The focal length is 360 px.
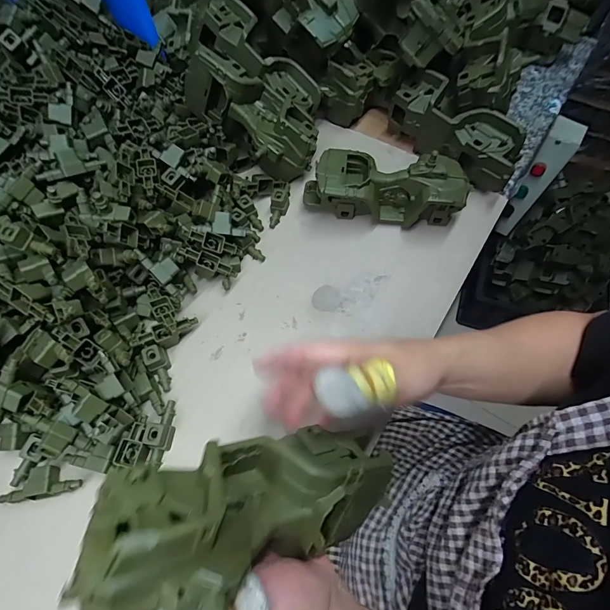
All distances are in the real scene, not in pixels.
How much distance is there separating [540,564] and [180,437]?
293 mm

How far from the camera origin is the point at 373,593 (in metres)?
0.393

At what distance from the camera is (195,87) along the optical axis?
1.471 feet

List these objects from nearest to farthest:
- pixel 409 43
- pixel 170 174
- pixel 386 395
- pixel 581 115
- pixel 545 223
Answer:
pixel 386 395
pixel 170 174
pixel 409 43
pixel 545 223
pixel 581 115

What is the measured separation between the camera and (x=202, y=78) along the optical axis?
435 mm

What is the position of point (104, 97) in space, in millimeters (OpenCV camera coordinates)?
(-252, -259, 464)

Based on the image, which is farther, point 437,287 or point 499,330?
point 437,287

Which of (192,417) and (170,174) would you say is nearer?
(192,417)

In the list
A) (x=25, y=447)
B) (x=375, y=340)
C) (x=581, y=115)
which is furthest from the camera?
(x=581, y=115)

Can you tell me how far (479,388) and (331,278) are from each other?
0.195 metres

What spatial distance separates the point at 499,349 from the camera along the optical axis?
308 millimetres

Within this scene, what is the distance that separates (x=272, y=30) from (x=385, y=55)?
0.166 m

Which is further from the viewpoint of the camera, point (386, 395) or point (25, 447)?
point (25, 447)

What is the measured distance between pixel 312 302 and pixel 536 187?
805mm

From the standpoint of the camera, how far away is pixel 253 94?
451 millimetres

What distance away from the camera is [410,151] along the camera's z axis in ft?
1.745

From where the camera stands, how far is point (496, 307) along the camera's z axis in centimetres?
108.9

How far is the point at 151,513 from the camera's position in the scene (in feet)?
0.539

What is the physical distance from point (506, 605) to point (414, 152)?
507 mm

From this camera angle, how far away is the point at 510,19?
0.488 meters

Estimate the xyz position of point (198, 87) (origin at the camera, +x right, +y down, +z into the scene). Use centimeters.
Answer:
(-12.9, -26.0, 44.7)

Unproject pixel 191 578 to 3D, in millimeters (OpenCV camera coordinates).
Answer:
(-51, 124, 158)

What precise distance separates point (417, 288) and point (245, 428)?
251 mm
